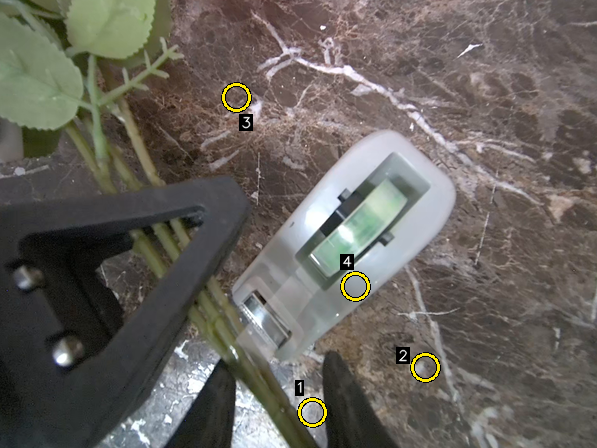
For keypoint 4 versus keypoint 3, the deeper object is keypoint 3.
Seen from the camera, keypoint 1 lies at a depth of 15.2 centimetres.
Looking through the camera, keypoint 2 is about 15.5 centimetres away.
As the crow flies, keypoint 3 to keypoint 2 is 20.2 centimetres.
